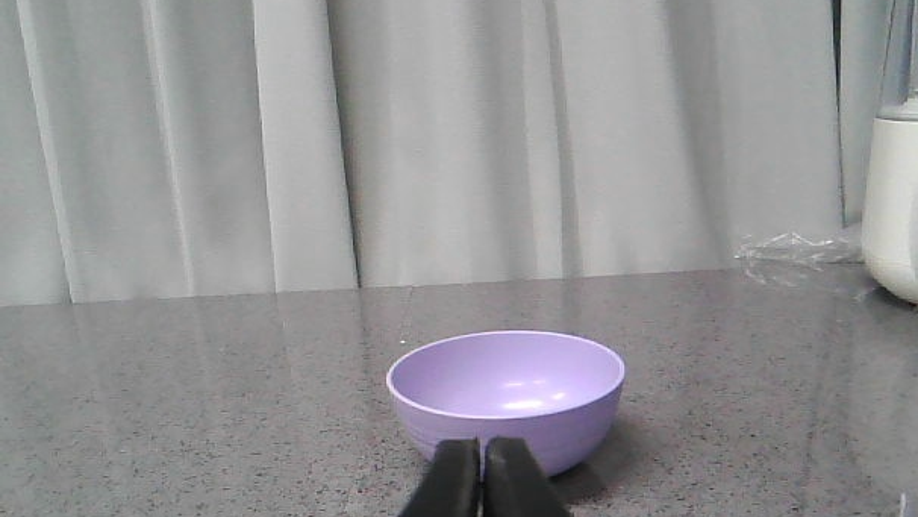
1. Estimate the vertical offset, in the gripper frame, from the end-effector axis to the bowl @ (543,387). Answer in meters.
The up/down move of the end effector in its own frame that lines it up with the bowl @ (543,387) is 0.145m down.
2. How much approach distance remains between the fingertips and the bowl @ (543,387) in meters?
Only counting the approach direction, the bowl @ (543,387) is forward of the fingertip plane by 0.319m.
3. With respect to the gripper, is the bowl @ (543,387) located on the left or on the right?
For alignment with the bowl @ (543,387), the direction of travel is right.
